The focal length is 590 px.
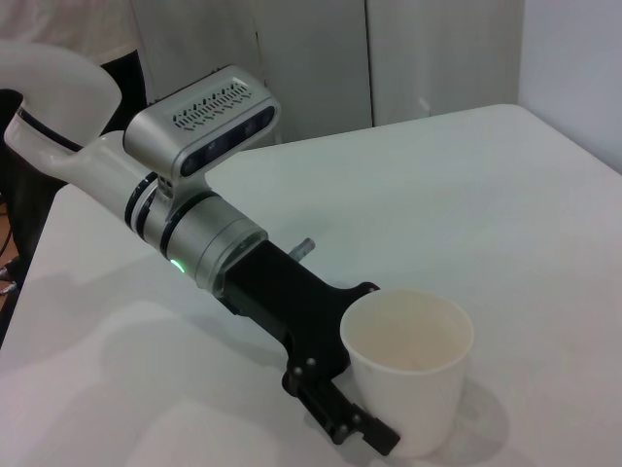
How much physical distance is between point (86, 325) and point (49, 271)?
103mm

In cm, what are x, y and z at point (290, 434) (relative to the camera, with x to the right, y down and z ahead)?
(-1.8, 13.1, 38.8)

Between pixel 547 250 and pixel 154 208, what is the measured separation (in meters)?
0.346

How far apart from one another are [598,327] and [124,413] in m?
0.351

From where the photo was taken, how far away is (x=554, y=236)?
1.791ft

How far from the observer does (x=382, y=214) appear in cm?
60.3

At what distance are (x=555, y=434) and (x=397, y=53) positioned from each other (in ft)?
5.077

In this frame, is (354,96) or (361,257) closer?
(361,257)

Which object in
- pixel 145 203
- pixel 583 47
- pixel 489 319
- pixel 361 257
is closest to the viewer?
pixel 145 203

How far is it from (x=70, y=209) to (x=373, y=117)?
162.7cm

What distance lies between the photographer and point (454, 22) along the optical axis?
1.356 metres

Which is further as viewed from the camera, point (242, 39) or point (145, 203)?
point (242, 39)

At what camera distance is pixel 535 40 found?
0.734 meters

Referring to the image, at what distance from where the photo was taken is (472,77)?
1.327 metres

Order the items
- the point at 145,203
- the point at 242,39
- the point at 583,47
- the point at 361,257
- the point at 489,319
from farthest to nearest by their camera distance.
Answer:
the point at 242,39
the point at 583,47
the point at 361,257
the point at 489,319
the point at 145,203

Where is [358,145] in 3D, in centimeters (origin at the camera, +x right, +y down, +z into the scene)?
(5.1, -11.3, 74.2)

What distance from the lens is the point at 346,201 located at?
62.9 centimetres

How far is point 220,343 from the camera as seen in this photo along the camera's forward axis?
18.24 inches

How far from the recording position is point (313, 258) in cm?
54.9

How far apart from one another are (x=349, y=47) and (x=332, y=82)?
129mm

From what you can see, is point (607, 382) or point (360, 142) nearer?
point (607, 382)

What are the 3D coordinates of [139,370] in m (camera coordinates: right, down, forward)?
(-0.135, 0.102, 0.448)

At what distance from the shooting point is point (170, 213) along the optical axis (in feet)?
1.236
